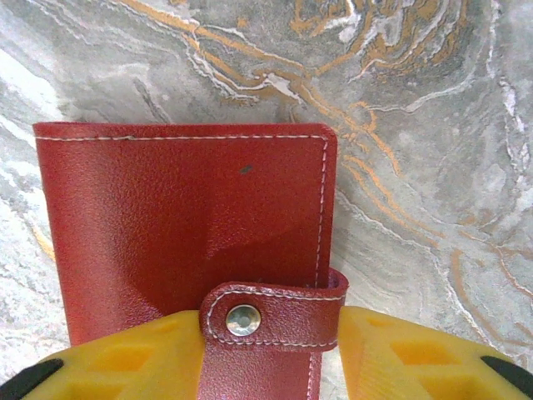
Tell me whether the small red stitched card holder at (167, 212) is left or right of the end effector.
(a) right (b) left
(b) left
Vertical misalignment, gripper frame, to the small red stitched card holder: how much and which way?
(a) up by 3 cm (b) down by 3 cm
(a) up by 3 cm
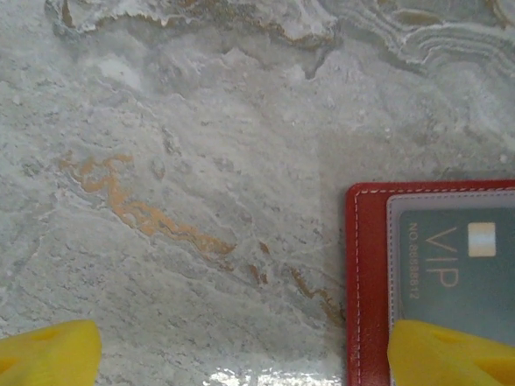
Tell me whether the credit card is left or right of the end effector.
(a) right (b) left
(a) right
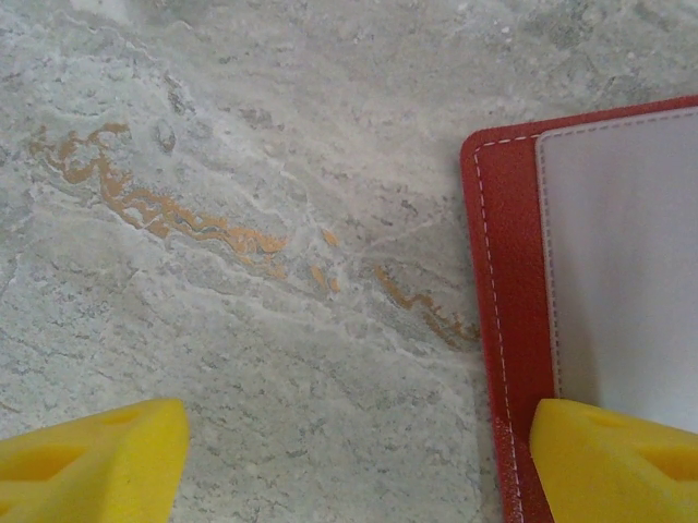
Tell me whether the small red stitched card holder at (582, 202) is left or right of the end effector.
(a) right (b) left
(a) right
